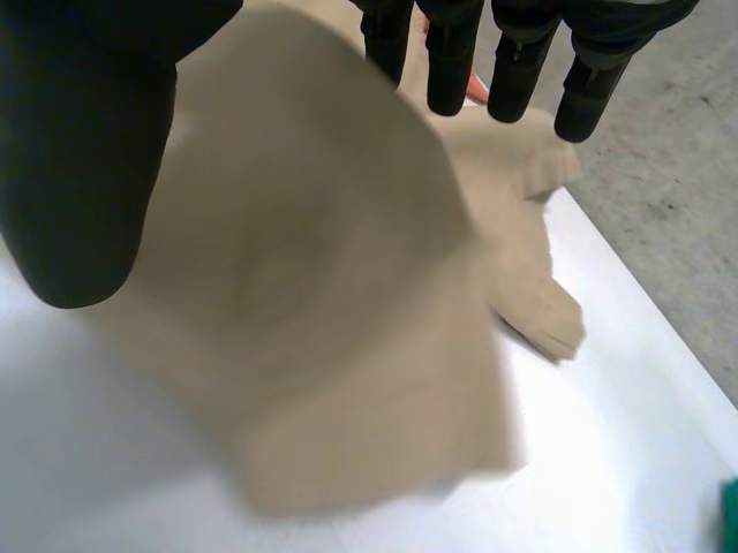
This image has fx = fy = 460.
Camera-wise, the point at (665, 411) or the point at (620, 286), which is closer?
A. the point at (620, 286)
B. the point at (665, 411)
B.
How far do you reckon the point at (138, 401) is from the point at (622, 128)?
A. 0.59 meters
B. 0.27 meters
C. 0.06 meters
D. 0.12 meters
A.
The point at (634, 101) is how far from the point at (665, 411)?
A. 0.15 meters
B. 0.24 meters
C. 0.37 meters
C.
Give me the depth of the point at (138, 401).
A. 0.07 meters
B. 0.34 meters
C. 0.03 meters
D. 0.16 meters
D.
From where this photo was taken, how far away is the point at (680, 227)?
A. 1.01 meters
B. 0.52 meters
B.
